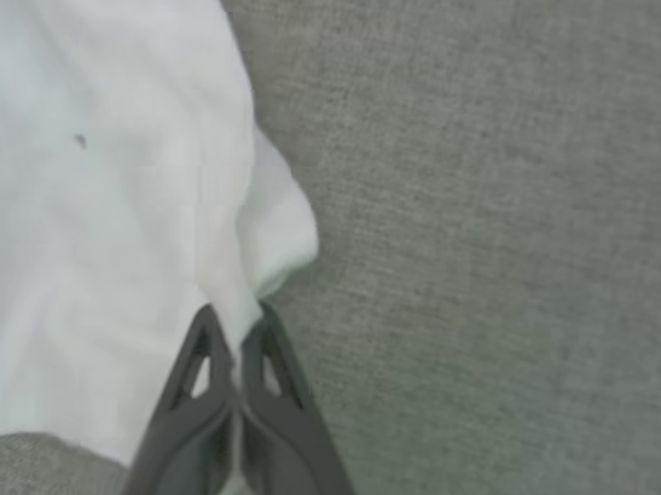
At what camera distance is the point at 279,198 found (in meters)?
0.124

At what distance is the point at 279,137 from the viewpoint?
0.434ft

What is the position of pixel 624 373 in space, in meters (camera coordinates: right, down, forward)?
(0.061, 0.027, 0.134)

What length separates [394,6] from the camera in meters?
0.140

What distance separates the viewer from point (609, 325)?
0.442ft

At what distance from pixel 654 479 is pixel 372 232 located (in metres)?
0.079

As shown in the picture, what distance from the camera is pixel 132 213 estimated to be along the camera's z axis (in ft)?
0.402

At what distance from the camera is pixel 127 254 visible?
0.123 meters

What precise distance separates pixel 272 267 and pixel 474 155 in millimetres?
51

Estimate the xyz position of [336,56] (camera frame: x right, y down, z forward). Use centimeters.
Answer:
(0.1, -4.3, 13.6)

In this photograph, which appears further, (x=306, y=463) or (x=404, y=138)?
(x=404, y=138)

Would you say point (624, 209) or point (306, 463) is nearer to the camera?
point (306, 463)

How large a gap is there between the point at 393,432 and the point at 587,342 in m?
0.045

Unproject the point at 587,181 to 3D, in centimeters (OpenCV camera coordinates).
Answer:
(5.5, -1.4, 13.9)

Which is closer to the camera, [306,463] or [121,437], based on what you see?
[306,463]

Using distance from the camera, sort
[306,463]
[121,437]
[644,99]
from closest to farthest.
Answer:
[306,463] → [121,437] → [644,99]

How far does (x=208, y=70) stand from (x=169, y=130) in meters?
0.015

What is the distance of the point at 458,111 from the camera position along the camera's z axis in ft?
0.452

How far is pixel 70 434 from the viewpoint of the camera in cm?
12.2

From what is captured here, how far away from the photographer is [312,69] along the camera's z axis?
13.5 cm

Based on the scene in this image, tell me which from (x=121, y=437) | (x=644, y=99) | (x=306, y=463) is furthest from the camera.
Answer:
(x=644, y=99)

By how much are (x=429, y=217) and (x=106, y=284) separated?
72 mm
